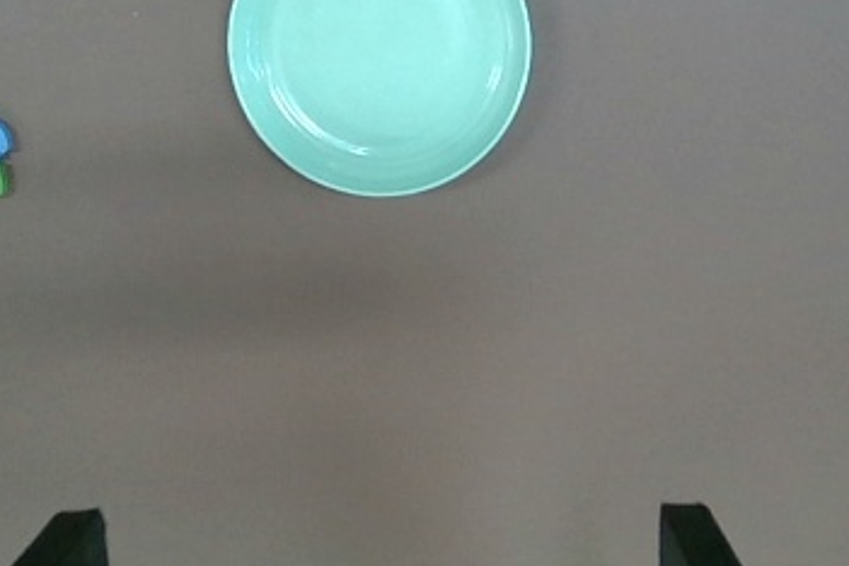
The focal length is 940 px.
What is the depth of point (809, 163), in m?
0.644
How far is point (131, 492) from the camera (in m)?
0.712
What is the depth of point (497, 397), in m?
0.687
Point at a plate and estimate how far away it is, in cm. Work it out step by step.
Position in the image: (378, 39)
Edges: (228, 43), (530, 43)
Apparent span = 530 - 228 = 302 px
Real span ≈ 19.8 cm
Depth = focal length * real span / apparent span = 940 * 19.8 / 302 = 61.6 cm
